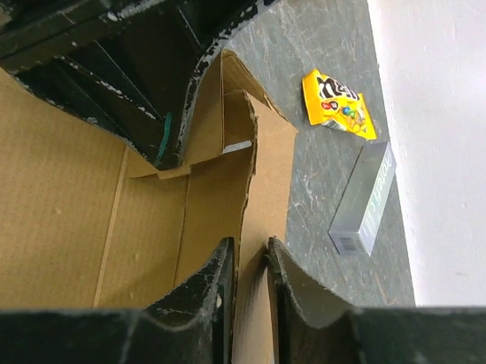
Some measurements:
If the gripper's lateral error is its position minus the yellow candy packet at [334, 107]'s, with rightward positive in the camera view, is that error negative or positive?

negative

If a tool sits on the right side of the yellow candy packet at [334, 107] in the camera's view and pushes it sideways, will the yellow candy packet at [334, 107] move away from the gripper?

no

